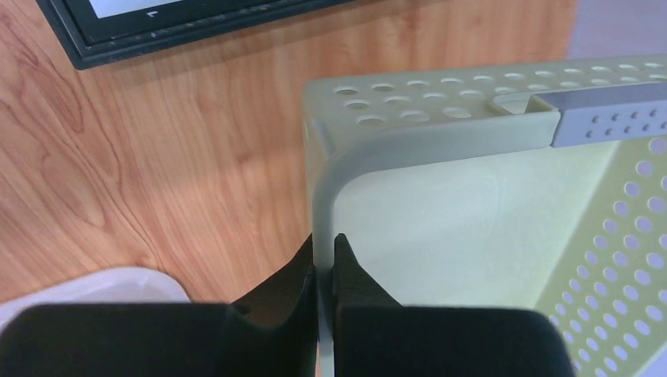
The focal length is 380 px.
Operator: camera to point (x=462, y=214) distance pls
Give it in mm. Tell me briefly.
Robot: 199 mm or so.
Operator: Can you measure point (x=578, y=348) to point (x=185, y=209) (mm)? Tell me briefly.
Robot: Estimated: 269 mm.
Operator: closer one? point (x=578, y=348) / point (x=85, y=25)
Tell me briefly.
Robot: Point (x=85, y=25) is the nearer one.
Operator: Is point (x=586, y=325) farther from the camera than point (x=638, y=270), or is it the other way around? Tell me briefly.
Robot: Point (x=586, y=325) sits farther back.
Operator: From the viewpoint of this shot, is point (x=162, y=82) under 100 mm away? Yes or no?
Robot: no
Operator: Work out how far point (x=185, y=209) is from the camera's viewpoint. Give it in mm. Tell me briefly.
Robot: Around 213 mm.
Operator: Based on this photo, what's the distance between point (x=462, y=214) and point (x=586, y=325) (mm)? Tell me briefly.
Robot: Best guess: 130 mm.
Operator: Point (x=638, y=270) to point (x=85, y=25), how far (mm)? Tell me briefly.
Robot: The distance is about 289 mm.
